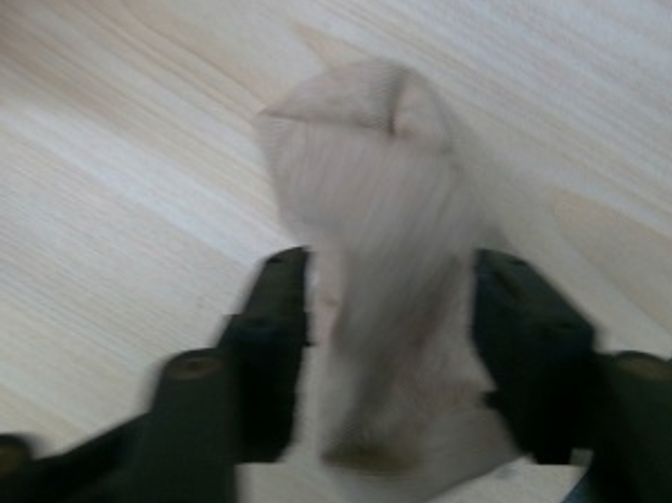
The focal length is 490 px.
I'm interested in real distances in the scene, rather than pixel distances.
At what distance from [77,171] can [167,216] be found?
0.104ft

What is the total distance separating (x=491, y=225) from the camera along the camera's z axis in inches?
5.32

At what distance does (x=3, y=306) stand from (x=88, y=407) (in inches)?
1.73

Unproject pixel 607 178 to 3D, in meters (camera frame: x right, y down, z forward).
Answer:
(0.077, -0.021, 0.136)

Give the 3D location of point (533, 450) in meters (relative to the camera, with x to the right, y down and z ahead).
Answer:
(0.031, 0.031, 0.075)

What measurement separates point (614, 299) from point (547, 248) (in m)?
0.025

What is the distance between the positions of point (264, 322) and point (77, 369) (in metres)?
0.119

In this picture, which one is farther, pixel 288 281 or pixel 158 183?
pixel 158 183

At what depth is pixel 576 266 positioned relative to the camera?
0.141m

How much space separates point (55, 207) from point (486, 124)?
0.442 ft

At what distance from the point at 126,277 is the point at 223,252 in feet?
0.109

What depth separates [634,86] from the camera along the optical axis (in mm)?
132

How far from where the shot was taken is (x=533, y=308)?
0.077 m

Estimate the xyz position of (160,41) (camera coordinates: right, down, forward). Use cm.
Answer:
(-5.1, -6.2, 14.5)

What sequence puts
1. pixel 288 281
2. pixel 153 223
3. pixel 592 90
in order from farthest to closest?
pixel 153 223 → pixel 592 90 → pixel 288 281

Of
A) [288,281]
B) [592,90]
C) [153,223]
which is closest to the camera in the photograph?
[288,281]

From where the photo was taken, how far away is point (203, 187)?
0.492 feet

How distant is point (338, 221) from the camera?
0.129m

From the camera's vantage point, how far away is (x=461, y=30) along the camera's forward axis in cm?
13.5

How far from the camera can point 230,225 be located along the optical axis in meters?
0.151

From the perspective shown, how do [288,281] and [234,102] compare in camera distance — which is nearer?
[288,281]

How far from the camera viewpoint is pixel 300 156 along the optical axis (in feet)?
0.425

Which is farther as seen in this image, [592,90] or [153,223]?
[153,223]
